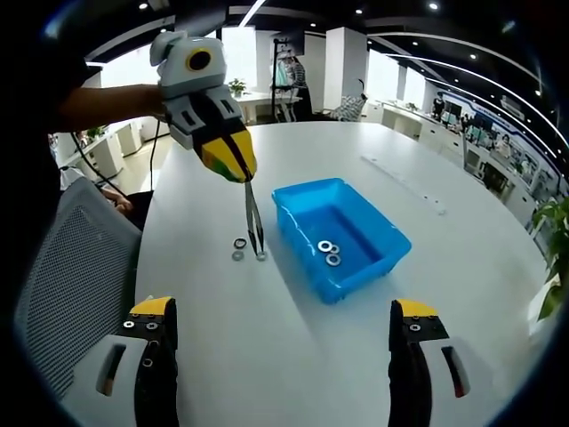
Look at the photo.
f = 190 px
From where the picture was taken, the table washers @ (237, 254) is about 24 cm away.
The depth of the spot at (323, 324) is 17 cm.
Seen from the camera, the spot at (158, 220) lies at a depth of 29 cm.
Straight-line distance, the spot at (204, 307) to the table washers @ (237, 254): 8 cm.
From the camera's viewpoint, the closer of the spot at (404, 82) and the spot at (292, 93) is the spot at (292, 93).
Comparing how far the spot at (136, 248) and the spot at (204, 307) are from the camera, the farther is the spot at (136, 248).
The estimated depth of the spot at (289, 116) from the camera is 220 cm.
